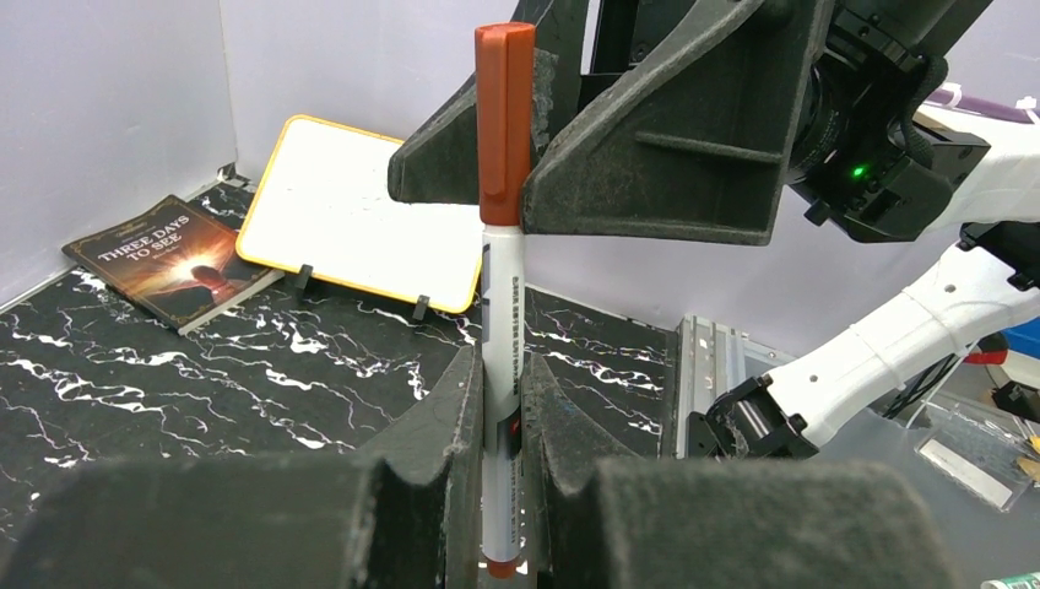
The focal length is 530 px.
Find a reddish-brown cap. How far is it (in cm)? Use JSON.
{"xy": [503, 39], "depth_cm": 10.0}
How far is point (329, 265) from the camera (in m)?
0.65
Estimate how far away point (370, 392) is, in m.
0.57
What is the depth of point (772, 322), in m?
0.75
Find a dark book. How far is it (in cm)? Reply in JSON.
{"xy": [163, 258], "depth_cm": 63.8}
